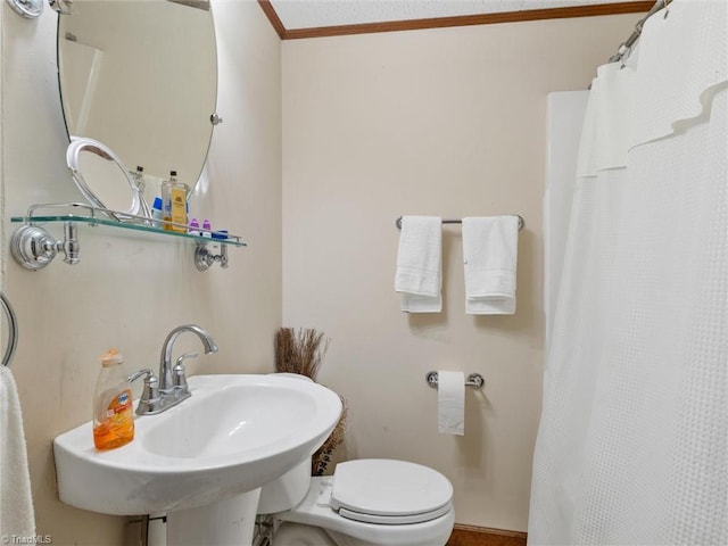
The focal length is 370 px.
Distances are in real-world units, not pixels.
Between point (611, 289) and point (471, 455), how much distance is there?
0.98m

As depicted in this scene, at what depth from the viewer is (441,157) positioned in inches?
65.1

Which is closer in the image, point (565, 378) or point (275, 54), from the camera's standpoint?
point (565, 378)

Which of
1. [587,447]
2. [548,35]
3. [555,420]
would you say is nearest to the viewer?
[587,447]

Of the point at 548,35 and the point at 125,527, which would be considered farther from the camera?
the point at 548,35

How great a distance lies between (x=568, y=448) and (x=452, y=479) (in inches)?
24.7

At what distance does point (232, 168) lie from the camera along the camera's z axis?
1.29 metres

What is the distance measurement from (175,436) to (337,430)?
3.03ft

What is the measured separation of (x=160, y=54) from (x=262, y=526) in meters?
1.54

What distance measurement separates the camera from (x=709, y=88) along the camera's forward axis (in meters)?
0.76

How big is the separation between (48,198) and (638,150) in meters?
1.35

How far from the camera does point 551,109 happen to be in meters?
1.54

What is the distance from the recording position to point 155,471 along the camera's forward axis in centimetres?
56

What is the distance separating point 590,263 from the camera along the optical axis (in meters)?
1.22

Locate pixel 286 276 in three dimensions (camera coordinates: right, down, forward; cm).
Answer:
(-37, 2, 177)

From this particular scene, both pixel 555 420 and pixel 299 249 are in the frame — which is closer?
pixel 555 420

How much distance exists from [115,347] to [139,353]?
2.8 inches

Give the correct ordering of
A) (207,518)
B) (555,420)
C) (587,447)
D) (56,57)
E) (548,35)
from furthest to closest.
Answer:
(548,35) > (555,420) > (587,447) > (207,518) > (56,57)

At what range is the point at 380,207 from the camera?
1.70 m

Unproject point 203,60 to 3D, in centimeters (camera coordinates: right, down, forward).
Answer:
(-47, -62, 109)

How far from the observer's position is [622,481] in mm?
943

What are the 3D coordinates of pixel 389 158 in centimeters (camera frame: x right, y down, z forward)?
(12, -52, 169)

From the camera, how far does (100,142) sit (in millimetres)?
773
